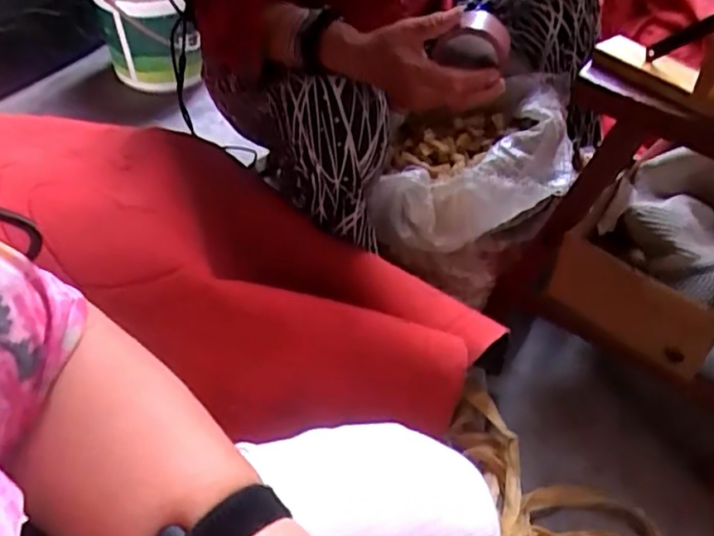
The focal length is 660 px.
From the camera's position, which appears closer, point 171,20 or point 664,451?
point 664,451

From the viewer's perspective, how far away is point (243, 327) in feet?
2.193

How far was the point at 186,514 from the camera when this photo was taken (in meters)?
0.284

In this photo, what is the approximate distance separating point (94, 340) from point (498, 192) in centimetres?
65.2

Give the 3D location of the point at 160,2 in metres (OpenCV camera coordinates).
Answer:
(-0.321, -0.432, 1.062)

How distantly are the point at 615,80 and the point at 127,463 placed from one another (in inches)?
26.06

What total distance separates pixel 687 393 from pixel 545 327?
8.72 inches

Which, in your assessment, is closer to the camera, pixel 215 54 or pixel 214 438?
pixel 214 438

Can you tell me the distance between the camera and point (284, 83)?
0.712 m

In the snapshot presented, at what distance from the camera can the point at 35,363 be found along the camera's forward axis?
292 millimetres

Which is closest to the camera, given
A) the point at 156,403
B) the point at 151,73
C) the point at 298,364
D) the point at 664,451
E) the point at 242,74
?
the point at 156,403

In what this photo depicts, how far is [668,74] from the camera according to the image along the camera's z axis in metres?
0.754

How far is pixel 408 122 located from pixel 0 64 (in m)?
0.808

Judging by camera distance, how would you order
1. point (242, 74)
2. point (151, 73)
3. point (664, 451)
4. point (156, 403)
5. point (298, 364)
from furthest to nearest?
point (151, 73)
point (664, 451)
point (242, 74)
point (298, 364)
point (156, 403)

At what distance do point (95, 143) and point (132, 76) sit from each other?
549 mm

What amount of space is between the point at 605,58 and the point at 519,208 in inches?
8.49

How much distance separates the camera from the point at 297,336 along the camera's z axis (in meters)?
0.670

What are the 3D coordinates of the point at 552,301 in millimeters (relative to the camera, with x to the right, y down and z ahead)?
(261, 44, 886)

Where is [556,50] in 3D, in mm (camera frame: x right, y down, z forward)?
(304, -332, 1004)

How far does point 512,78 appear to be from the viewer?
0.953 metres

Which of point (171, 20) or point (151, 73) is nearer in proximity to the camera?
point (171, 20)

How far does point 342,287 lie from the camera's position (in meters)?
0.770

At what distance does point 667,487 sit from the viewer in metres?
0.868
